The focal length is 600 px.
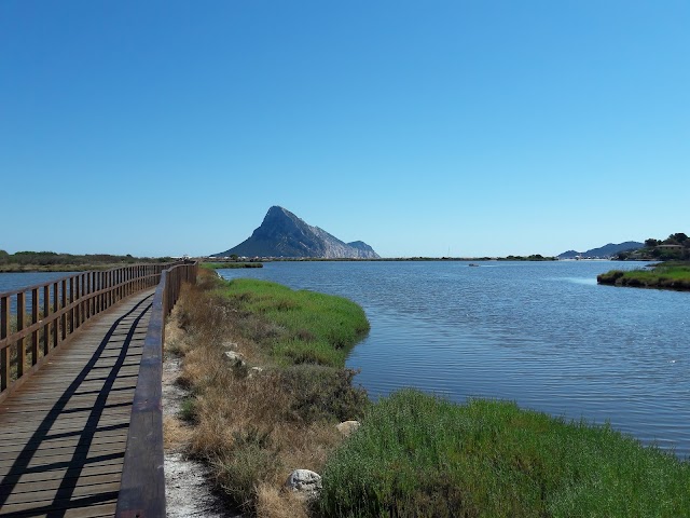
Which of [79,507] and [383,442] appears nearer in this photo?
[79,507]

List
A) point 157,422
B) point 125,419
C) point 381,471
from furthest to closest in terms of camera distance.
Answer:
point 125,419 → point 381,471 → point 157,422

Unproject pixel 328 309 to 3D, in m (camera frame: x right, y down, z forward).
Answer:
(-0.79, 2.37, 28.33)

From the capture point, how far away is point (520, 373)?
17.4 metres

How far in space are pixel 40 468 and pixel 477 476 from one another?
172 inches

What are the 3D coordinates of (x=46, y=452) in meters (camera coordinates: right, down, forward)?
(-3.00, 1.95, 6.04)

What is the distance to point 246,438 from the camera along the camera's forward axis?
700 cm

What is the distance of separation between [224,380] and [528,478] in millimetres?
4974

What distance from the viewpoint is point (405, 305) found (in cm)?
3975

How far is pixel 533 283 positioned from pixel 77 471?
74613mm

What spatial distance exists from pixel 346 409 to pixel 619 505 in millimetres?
5101

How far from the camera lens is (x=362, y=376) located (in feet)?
54.7

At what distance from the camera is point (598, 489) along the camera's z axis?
6441 millimetres

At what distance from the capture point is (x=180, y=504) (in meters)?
5.68

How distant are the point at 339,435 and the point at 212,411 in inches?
69.6

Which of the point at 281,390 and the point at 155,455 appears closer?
the point at 155,455

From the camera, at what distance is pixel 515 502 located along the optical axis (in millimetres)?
5938

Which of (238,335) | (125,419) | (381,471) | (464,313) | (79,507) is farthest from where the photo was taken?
(464,313)

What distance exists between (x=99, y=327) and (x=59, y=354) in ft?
12.8

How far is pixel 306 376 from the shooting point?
12.2m

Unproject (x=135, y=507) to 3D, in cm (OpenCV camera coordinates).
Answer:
(-81, 97, 233)

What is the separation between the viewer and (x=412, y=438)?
8.04 meters

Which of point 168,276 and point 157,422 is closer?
point 157,422
